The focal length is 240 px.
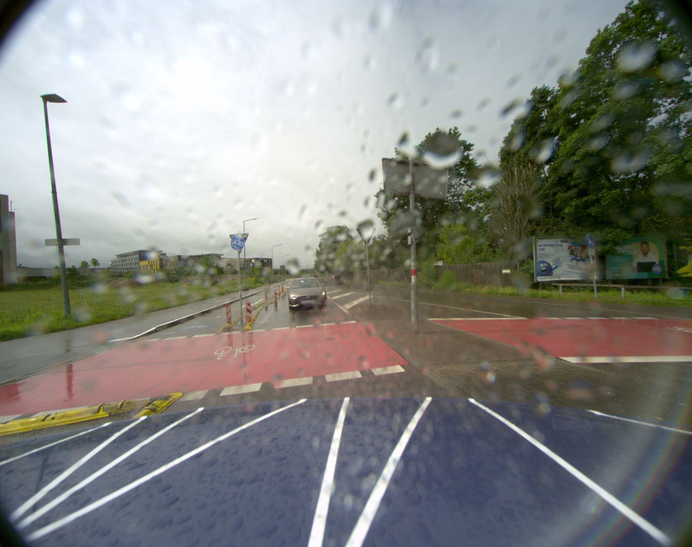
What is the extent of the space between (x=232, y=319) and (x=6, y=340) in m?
6.05

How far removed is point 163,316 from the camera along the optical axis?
11048 millimetres

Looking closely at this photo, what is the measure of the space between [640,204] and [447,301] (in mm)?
11505

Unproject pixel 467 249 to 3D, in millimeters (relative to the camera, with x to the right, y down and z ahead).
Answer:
(10025, -2251, 20276)

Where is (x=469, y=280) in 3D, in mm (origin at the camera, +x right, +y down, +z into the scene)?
(9143, 285, 18245)

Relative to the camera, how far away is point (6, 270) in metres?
59.1

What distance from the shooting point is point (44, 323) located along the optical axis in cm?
849

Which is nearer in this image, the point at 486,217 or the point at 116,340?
the point at 116,340

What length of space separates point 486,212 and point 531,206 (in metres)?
5.04

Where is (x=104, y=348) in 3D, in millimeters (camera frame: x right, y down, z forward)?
(-6503, 1922, 6497)

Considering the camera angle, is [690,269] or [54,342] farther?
[690,269]

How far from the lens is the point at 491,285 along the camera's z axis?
1625cm

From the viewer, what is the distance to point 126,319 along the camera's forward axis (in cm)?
1029

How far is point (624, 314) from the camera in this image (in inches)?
332

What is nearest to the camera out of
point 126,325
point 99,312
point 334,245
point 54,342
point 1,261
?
point 54,342

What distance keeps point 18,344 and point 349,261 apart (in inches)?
1662

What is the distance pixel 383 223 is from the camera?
39908 millimetres

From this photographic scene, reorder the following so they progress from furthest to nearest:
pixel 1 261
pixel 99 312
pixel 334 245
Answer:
pixel 1 261 → pixel 334 245 → pixel 99 312

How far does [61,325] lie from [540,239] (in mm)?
22158

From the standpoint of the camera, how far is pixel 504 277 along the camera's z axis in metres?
15.3

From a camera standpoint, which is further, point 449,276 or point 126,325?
point 449,276

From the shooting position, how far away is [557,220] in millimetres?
18007

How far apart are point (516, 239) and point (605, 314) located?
7.79 metres
